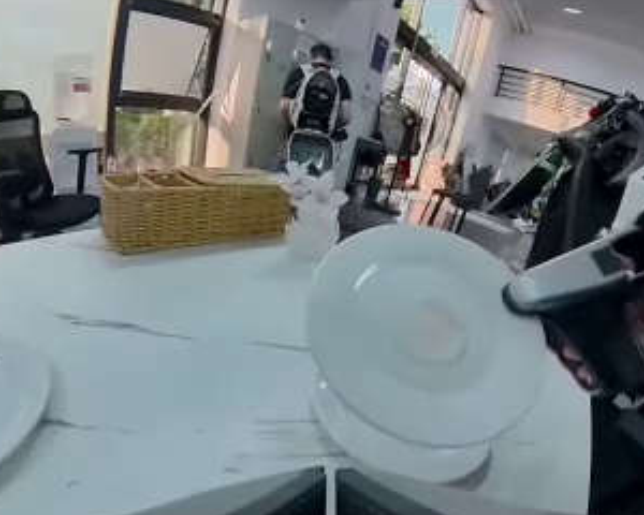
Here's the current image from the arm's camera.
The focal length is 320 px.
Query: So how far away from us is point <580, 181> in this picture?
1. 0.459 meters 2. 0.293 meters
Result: 1. 0.459 meters
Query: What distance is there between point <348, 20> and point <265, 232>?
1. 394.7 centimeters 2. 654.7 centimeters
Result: 1. 394.7 centimeters
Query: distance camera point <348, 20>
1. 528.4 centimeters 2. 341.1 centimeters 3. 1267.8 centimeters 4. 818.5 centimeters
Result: 2. 341.1 centimeters
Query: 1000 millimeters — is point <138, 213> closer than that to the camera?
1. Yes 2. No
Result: 1. Yes
